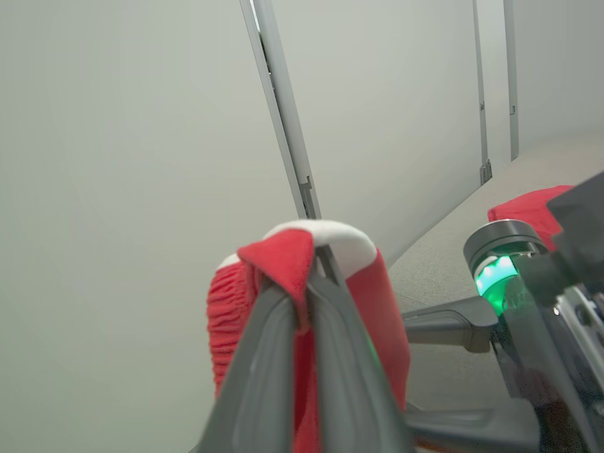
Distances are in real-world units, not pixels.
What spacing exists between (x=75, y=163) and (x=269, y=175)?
0.36 metres

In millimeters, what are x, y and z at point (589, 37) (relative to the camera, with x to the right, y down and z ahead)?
(1022, -671, 974)

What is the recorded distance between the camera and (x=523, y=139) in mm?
1306

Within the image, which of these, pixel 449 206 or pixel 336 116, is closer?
pixel 336 116

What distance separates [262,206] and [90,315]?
378mm

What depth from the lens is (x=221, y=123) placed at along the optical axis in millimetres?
609

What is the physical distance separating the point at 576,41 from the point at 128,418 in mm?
1737

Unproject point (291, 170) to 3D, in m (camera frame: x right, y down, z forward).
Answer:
(-0.023, -0.138, 0.740)

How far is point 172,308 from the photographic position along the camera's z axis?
0.60 meters

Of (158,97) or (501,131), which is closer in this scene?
(158,97)

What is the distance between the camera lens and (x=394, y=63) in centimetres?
92.7

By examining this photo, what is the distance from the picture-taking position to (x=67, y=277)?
0.48m

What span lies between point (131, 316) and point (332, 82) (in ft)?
2.29

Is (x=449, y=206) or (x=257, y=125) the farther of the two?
(x=449, y=206)

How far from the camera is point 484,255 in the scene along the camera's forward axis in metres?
0.17

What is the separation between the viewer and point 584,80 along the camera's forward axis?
104.2 cm

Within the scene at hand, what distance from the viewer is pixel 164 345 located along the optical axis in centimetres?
59.9

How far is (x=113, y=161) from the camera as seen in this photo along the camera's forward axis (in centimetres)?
50.2

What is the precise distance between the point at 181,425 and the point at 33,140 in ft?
1.96

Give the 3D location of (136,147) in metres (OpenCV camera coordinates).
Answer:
(-0.282, -0.135, 0.521)

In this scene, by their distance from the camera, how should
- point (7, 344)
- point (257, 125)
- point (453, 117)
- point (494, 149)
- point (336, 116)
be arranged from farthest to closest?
point (494, 149) > point (453, 117) > point (336, 116) > point (257, 125) > point (7, 344)

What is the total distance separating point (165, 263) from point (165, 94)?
1.003 ft

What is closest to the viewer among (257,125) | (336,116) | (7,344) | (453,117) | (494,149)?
(7,344)
